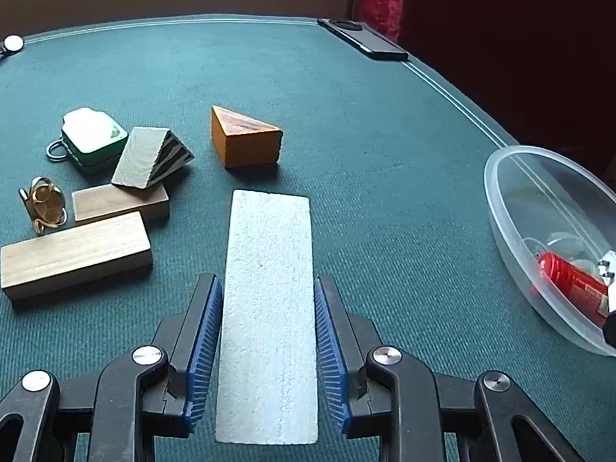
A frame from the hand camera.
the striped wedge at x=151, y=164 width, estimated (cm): 3.7
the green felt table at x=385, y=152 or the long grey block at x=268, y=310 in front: long grey block
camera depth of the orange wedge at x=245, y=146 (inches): 10.3
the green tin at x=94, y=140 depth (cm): 24.9
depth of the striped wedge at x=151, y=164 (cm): 22.3
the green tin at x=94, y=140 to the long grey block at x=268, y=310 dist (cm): 19.7
